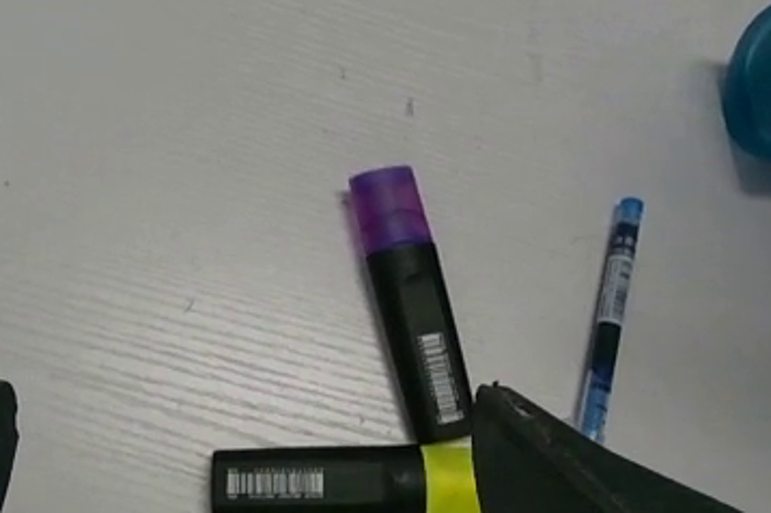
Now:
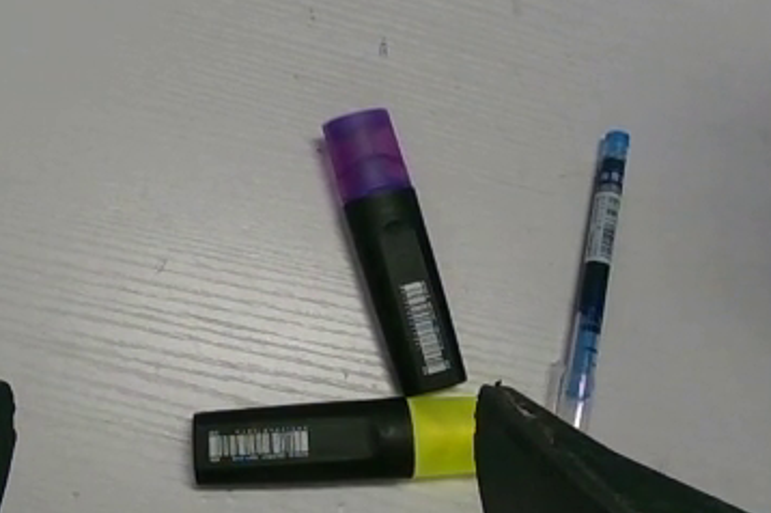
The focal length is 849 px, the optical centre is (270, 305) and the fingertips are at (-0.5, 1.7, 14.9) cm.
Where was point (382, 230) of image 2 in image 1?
[402, 282]
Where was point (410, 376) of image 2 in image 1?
[424, 424]
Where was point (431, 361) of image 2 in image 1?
[446, 410]
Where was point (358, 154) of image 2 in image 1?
[382, 208]
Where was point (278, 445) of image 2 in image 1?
[295, 485]
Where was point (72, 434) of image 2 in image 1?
[94, 465]
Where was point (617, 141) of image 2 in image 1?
[631, 207]
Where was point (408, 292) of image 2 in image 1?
[425, 342]
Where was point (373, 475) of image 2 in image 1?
out of view
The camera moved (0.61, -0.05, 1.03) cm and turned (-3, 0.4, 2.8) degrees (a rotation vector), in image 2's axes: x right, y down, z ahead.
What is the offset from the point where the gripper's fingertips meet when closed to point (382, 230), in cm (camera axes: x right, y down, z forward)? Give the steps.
In image 1: (402, 282)
Lens distortion: small, but the point shifts too little to triangulate reliably
Depth ≈ 29.8 cm
Right of the camera = (x − centre x) × depth / focal length = (382 − 270) × 29.8 / 849 = 3.9 cm
Down from the camera = (y − centre y) × depth / focal length = (230 − 305) × 29.8 / 849 = -2.6 cm
Offset = (right, down, depth) − fingertips = (3.9, -2.6, 29.8) − (-0.5, 1.7, 14.9) = (4.4, -4.3, 14.9) cm
Between the fingers? no
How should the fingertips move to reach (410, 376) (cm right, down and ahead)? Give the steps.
In image 1: (424, 424)
Lens distortion: small
Without the rotation = (424, 424) rotated by (3, -0.4, -2.8) degrees = (422, 371)
Parallax in x = 422 − 410 = 12 px
Pixels from centre = 422 − 270 = 152 px
Depth = (focal length × move right − pixels from centre × move ahead) / parallax = (849 × 0.61 − 152 × 1.03) / 12 = (517.89 − 156.56) / 12 = 361.33 / 12 = 30.1 cm
Right of the camera = (x − centre x) × depth / focal length = (410 − 270) × 30.1 / 849 = 5.0 cm
Down from the camera = (y − centre y) × depth / focal length = (376 − 305) × 30.1 / 849 = 2.5 cm
Offset = (right, down, depth) − fingertips = (5.0, 2.5, 30.1) − (-0.5, 1.7, 14.9) = (5.5, 0.8, 15.2) cm
Between the fingers? no
